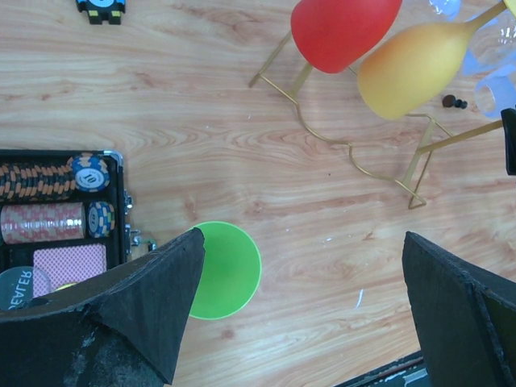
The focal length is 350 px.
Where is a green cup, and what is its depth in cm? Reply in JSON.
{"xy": [233, 266], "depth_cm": 33.7}
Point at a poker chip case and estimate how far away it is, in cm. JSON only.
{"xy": [45, 201], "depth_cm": 36.6}
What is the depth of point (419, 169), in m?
0.64
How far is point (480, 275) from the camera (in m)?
0.10
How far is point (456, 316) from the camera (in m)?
0.10
